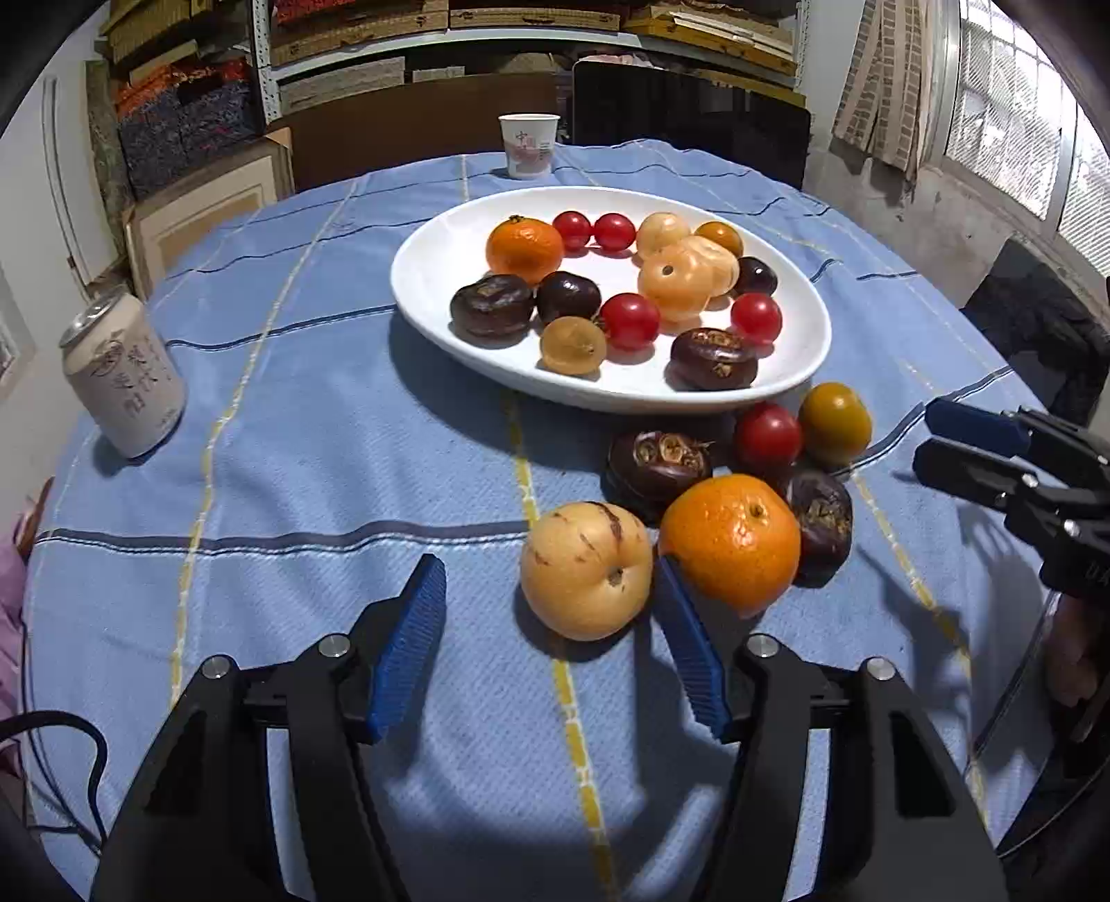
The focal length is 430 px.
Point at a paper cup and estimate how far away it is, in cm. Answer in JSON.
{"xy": [529, 132], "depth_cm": 38.8}
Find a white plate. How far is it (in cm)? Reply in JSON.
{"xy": [441, 258], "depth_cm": 23.9}
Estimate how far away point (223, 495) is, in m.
0.15
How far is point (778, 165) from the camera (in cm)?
119.4
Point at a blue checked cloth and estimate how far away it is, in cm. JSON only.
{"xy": [333, 449], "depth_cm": 17.1}
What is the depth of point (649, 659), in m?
0.12
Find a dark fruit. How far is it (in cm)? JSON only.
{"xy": [491, 308], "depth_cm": 18.8}
